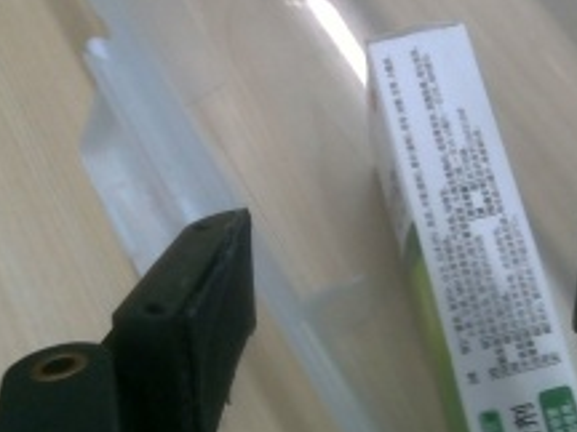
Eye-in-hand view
The white-and-green carton at x=466, y=292 lies at a distance from the spot at x=337, y=38 of about 6 inches.
The real-world distance between the spot at x=142, y=196 and the spot at x=86, y=30 is approximately 5 inches.
Depth-wise, of the spot at x=540, y=273 and the spot at x=337, y=38, the nearer is the spot at x=540, y=273.
The z-distance from the camera to the spot at x=562, y=428 is 5 inches.
